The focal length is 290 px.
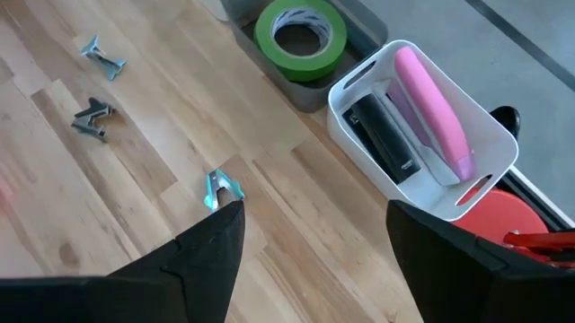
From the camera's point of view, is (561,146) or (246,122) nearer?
(246,122)

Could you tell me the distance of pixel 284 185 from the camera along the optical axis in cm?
38.1

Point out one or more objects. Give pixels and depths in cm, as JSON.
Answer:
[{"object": "white bin", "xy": [490, 135], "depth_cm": 33.9}, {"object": "pink stapler", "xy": [431, 108], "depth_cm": 33.8}, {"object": "black stapler", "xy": [386, 135], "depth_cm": 36.0}]

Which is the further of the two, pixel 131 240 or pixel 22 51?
pixel 22 51

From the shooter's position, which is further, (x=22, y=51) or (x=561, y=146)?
(x=561, y=146)

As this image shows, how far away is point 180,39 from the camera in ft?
1.426

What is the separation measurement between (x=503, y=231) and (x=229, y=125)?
0.370 metres

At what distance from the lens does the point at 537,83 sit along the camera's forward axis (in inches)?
56.21

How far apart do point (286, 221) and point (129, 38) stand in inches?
14.07

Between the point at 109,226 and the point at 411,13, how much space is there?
1.677 m

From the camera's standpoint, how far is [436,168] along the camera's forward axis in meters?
0.371

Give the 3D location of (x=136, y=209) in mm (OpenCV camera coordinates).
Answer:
(-198, 60, 365)

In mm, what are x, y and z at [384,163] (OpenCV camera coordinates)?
(116, 2, 365)

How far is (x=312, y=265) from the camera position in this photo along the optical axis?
1.168ft

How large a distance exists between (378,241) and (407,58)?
0.741ft

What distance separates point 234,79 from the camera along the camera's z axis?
1.379 ft

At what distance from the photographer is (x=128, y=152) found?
0.384 meters

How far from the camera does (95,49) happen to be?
380 millimetres
